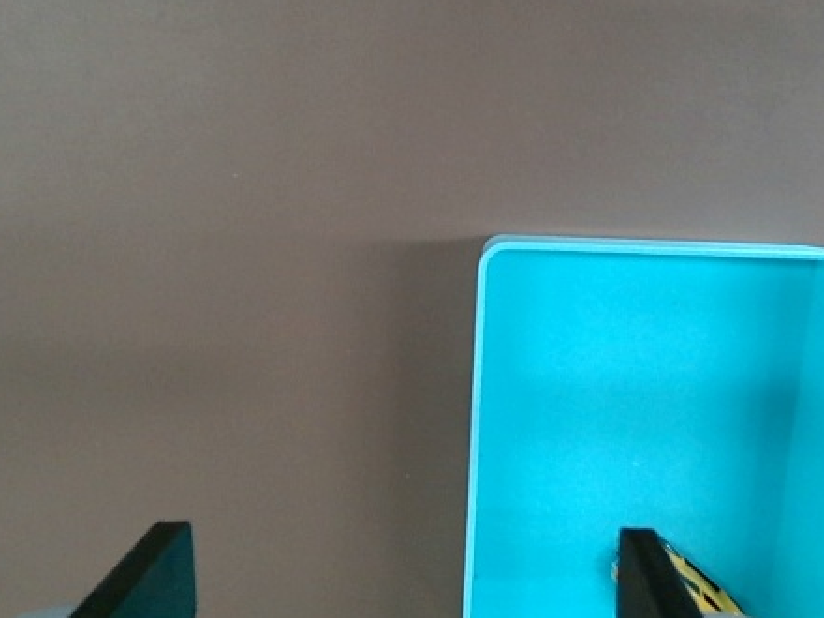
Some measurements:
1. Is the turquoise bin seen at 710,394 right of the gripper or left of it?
right
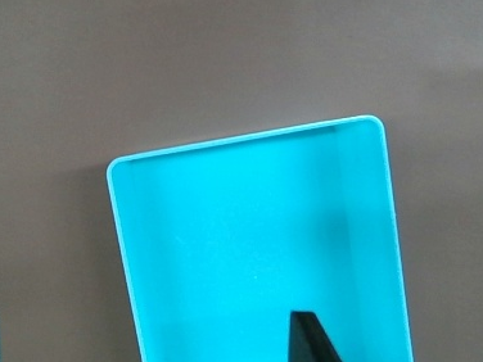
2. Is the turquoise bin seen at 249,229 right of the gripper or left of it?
right
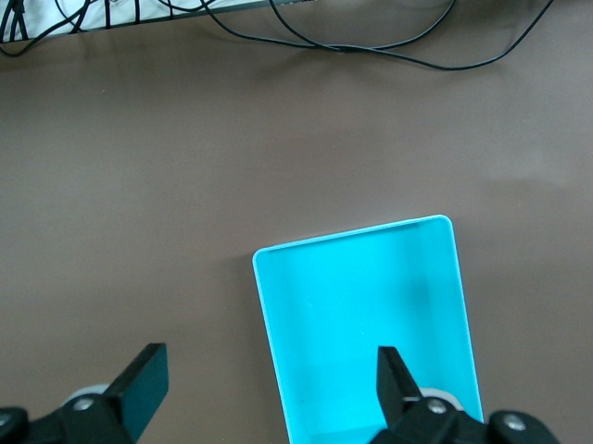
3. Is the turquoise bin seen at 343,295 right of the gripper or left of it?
right
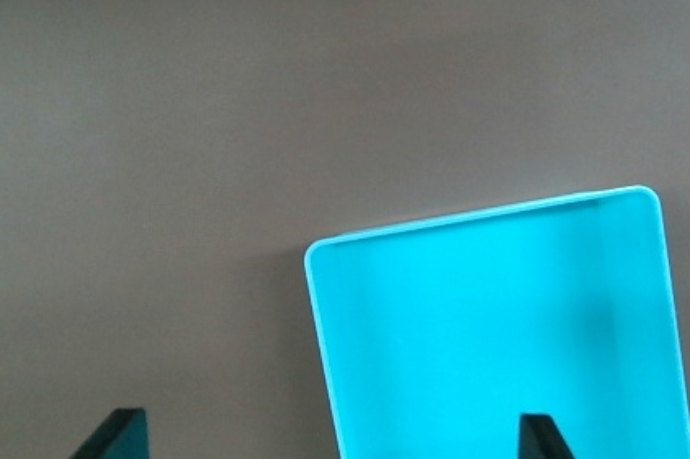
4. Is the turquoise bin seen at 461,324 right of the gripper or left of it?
right
